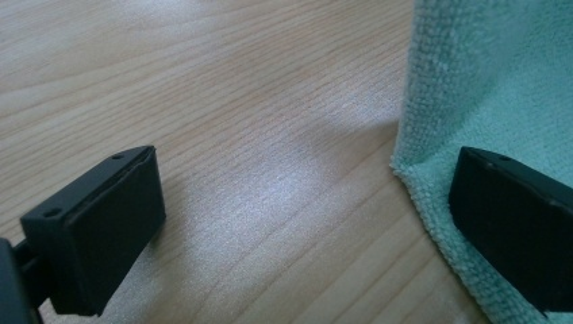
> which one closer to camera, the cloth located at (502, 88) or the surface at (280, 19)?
The cloth located at (502, 88).
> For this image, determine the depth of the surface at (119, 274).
67 mm.
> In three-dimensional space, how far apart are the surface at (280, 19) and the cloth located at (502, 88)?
92 mm.
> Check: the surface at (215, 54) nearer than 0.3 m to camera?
Yes.
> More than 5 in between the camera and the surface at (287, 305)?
No.
